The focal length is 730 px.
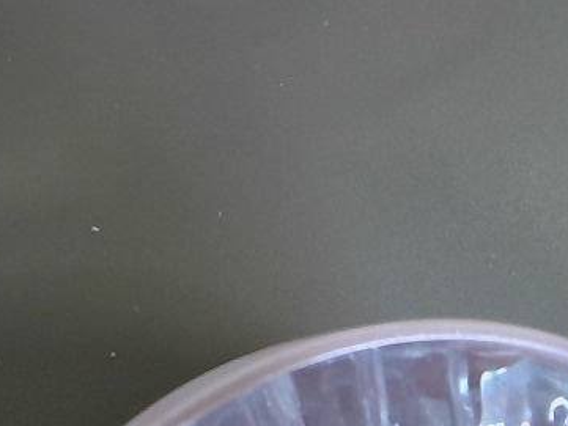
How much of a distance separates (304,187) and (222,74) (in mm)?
46

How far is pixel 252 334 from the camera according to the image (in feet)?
0.77

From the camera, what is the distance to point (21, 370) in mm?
211

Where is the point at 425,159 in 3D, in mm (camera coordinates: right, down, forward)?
(49, -19, 259)

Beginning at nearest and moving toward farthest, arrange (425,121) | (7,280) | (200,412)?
(200,412), (7,280), (425,121)

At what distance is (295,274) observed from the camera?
0.791ft

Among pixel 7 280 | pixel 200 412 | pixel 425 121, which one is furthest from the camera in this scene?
pixel 425 121

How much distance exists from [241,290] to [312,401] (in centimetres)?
6.1

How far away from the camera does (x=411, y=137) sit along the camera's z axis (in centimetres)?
25.7

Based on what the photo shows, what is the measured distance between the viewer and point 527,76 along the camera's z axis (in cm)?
27.4

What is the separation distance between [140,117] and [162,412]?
9.3cm

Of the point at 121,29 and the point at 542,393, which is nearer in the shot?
the point at 542,393

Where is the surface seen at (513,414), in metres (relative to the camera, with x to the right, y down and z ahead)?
(0.055, 0.048, 0.187)

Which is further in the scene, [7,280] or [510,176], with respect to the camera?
[510,176]

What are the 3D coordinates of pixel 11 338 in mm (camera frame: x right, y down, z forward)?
(-80, 37, 211)

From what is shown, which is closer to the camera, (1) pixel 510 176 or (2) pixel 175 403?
(2) pixel 175 403

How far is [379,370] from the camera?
181 mm

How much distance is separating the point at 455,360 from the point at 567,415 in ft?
0.10

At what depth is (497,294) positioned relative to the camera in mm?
266

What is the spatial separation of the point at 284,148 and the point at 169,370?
79 millimetres

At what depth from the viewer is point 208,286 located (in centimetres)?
23.1

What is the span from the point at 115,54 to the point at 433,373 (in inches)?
5.15

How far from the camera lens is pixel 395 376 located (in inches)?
7.17
